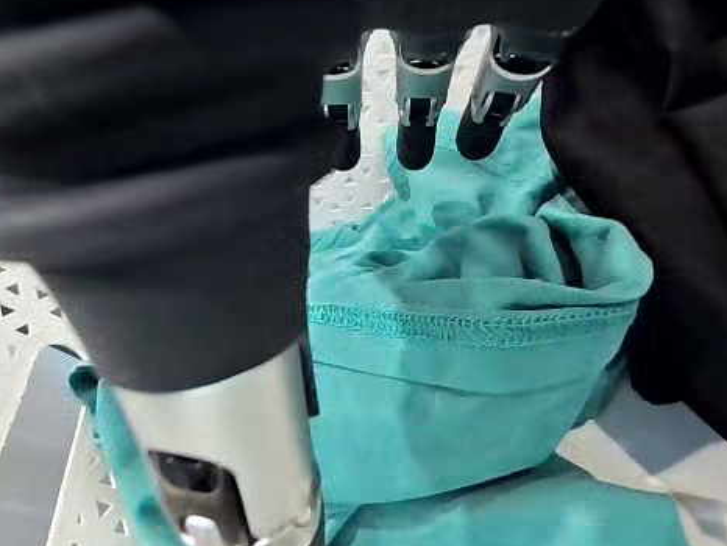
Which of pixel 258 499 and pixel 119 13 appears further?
pixel 258 499

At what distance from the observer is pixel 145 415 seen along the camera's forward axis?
0.200ft

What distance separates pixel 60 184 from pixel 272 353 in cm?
3.1

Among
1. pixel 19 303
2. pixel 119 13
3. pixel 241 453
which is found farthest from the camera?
pixel 19 303

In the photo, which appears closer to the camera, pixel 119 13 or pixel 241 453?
pixel 119 13

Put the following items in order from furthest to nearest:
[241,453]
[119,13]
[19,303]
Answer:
[19,303]
[241,453]
[119,13]

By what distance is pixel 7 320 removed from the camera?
5.24 inches

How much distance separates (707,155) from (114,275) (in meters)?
0.188

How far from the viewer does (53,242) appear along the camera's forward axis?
47 mm

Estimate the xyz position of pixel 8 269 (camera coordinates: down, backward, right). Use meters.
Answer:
(-0.001, -0.139, -0.109)

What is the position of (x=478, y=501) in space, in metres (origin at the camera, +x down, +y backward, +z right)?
(0.083, -0.173, 0.042)

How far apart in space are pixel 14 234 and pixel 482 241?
0.559 feet

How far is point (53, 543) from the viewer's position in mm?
115

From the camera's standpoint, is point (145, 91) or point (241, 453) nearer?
point (145, 91)

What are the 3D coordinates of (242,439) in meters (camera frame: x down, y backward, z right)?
(0.023, -0.064, -0.017)

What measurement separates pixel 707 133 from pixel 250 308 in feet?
0.607

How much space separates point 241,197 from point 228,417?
0.099 ft

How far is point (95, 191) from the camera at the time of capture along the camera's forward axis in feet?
0.153

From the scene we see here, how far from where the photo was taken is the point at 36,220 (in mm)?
47

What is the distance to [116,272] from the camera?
5.0 centimetres

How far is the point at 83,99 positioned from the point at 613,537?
18.6 cm

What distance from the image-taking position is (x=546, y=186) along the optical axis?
0.199m

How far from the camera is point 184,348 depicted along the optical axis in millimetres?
56
